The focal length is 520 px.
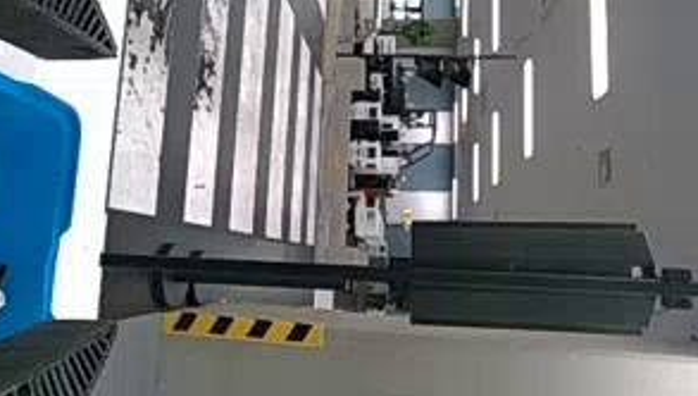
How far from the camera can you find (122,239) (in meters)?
2.066

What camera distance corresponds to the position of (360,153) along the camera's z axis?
7939 mm

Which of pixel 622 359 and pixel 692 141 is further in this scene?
pixel 692 141

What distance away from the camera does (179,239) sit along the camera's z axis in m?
2.623

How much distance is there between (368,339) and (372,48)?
5.776 m

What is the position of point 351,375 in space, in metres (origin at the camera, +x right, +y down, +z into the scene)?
(0.002, 0.798, 2.352)

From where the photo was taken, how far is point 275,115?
452.8cm

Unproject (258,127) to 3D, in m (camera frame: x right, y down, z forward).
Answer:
(-0.725, -0.555, 4.024)

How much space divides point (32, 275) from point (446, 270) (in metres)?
1.350

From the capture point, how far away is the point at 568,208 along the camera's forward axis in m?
4.643

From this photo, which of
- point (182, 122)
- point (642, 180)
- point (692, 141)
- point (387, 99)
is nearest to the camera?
point (182, 122)

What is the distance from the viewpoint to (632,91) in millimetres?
3671

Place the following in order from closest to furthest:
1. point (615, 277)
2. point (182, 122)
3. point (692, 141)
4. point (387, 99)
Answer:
1. point (615, 277)
2. point (182, 122)
3. point (692, 141)
4. point (387, 99)

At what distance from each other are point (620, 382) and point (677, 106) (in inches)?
69.09

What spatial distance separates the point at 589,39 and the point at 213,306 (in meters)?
3.628

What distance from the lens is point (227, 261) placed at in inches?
66.64

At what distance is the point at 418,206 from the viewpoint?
7755 mm

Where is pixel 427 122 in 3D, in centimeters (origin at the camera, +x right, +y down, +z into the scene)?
(111.3, -109.7, 766.6)

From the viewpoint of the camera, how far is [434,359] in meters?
2.317

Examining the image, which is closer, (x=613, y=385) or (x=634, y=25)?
(x=613, y=385)

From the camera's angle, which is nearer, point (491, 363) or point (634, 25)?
point (491, 363)

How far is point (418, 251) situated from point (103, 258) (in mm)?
1074

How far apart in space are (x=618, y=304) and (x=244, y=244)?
8.635 ft
